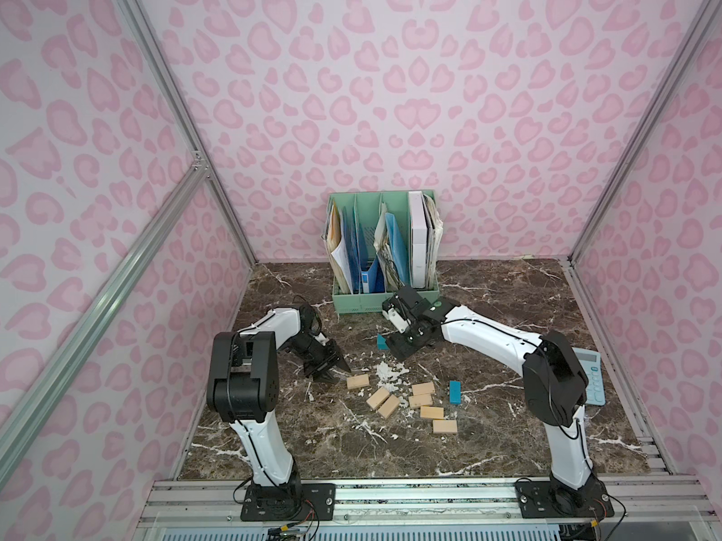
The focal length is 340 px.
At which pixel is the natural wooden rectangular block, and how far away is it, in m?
(357, 381), 0.928 m
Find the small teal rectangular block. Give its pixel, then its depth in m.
(455, 387), 0.922 m
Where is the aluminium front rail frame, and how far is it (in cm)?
(173, 503), 76.2 cm
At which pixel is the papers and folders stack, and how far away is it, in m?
(413, 260), 1.054 m
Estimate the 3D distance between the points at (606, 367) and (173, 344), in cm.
117.9
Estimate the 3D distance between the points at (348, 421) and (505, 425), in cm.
40.0
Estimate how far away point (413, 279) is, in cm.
108.8
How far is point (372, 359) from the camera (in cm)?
98.4
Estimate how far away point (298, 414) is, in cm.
88.4
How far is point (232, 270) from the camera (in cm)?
115.5
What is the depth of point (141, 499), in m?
0.74
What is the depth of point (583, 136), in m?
0.94
